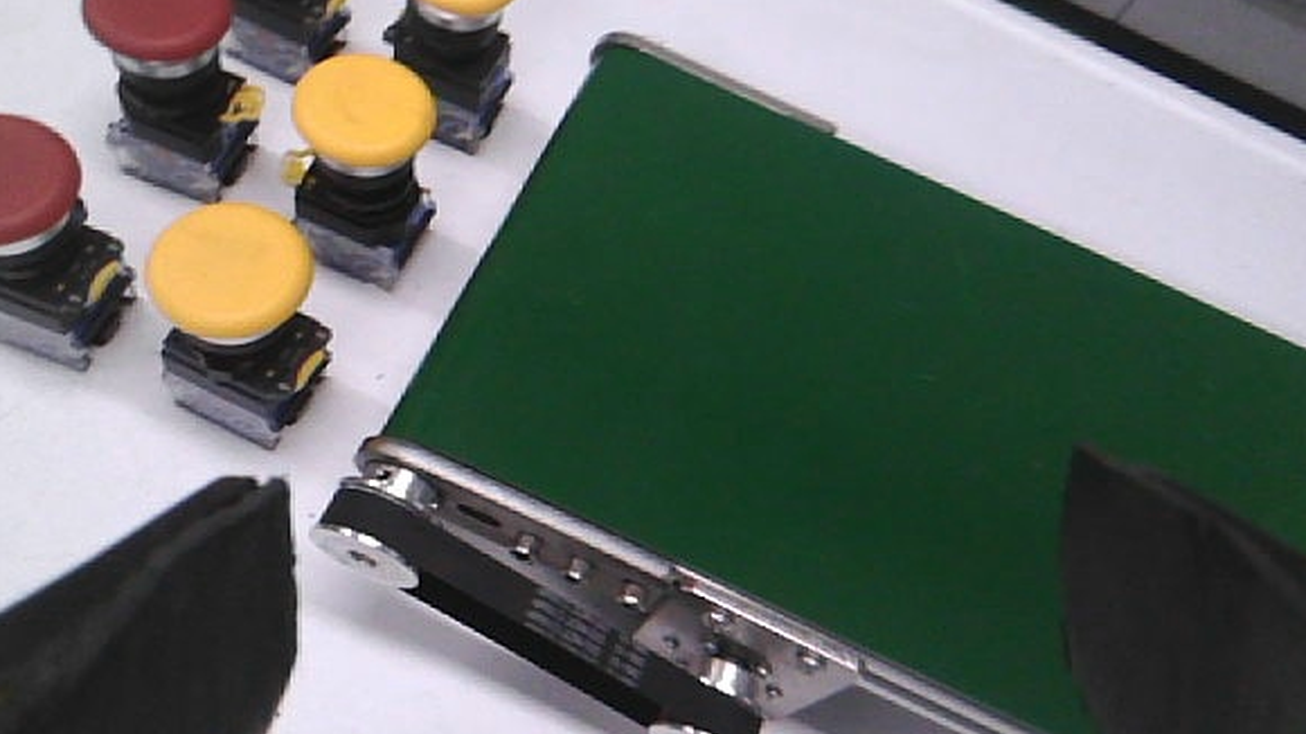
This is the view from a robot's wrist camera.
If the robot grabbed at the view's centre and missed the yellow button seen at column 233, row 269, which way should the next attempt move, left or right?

left

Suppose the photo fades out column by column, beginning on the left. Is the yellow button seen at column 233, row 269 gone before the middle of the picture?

yes

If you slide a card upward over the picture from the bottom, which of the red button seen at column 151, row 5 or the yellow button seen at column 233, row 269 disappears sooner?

the yellow button

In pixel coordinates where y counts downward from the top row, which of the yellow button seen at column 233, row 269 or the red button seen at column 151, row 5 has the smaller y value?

the red button

